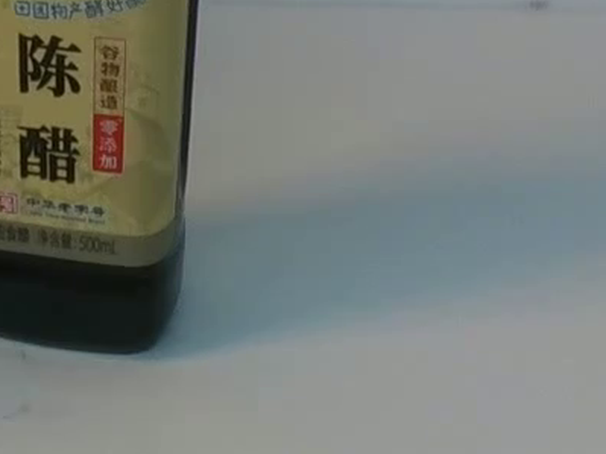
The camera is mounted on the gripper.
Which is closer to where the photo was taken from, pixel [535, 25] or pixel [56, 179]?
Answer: pixel [56, 179]
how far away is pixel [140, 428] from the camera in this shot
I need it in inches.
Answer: ~14.7 inches
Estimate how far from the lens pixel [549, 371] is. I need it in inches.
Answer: ~16.1 inches
